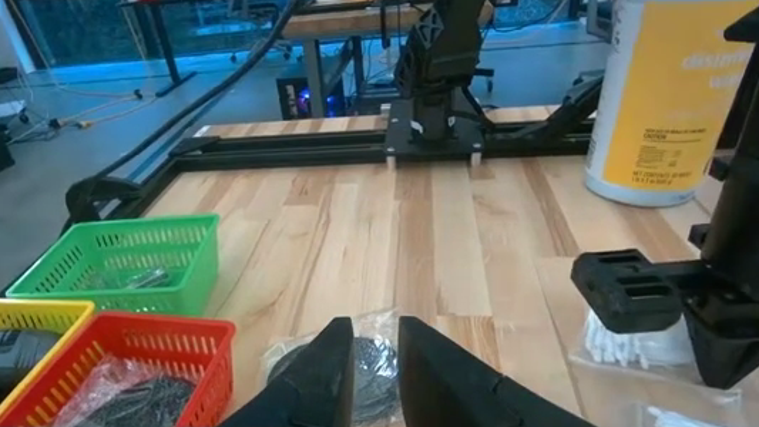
If the disinfecting wipes canister swapped spots with whatever lies at the centre of the frame, would the centre item head left or right?
=> Right.
After turning this image 90 degrees to the right, is the disinfecting wipes canister in the bottom or top half?
=> Bottom.
